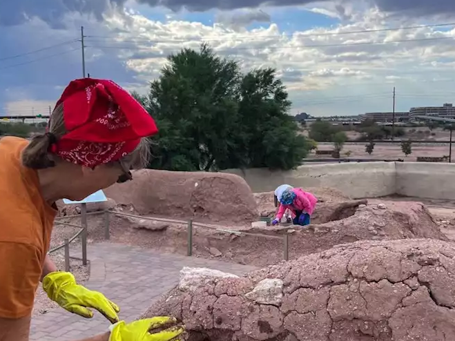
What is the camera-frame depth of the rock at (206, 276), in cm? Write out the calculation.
Edges: (179, 275), (239, 277)
Actual size across the view ≈ 37.3 cm
Apparent size = √((239 - 179)² + (277 - 275)²) = 60 px
Focal length ≈ 620 px
Depth = focal length · actual size / apparent size = 620 · 37.3 / 60 = 385.4 cm
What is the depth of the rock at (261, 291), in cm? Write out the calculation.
Edges: (244, 294), (283, 294)
Actual size across the view ≈ 21.3 cm
Apparent size = 283 - 244 = 39 px
Depth = focal length · actual size / apparent size = 620 · 21.3 / 39 = 338.6 cm
